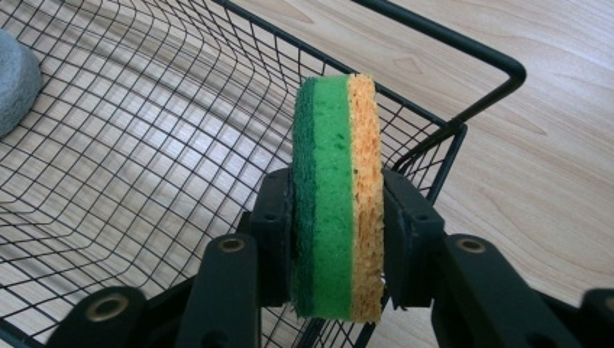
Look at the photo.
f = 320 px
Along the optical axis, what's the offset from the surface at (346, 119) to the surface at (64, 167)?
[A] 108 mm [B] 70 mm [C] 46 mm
[A]
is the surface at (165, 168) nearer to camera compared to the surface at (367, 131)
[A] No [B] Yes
[A]
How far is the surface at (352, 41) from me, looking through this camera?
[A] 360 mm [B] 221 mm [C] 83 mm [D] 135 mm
[B]
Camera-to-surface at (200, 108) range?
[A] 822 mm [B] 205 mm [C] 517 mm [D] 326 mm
[B]
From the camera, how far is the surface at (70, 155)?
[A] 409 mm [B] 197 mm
[B]
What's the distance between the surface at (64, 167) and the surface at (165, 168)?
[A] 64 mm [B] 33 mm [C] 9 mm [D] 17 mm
[A]
